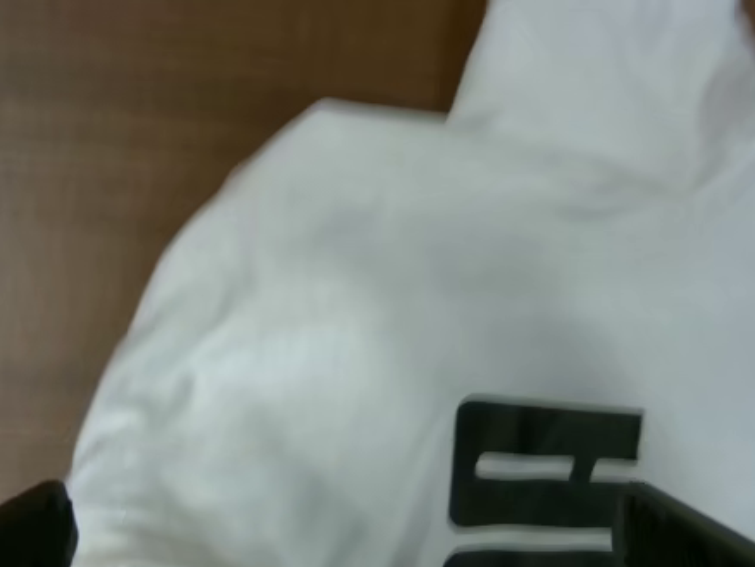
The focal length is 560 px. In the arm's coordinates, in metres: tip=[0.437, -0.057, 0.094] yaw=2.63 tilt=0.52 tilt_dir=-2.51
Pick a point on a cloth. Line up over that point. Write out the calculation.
Cloth: pixel (599, 242)
Spot straight below the gripper: (277, 411)
Gap right in the picture ≈ 0.131 m
Gap up in the picture ≈ 0.065 m
Picture right, in the arm's axes = (cos(yaw), sin(yaw)) = (cos(2.63), sin(2.63)) = (-0.872, 0.490)
Picture up, in the arm's axes = (-sin(yaw), cos(yaw)) = (-0.490, -0.872)
Move = gap right × picture right + gap up × picture up = 0.131 × (-0.872, 0.490) + 0.065 × (-0.490, -0.872) = (-0.146, 0.008) m
Target = tip + move = (0.437, -0.057) + (-0.146, 0.008) = (0.291, -0.049) m
Length of the move = √((-0.146)² + 0.008²) = 0.146 m
Lined up to begin with (within 0.02 m)? 0.146 ≥ 0.02, so no
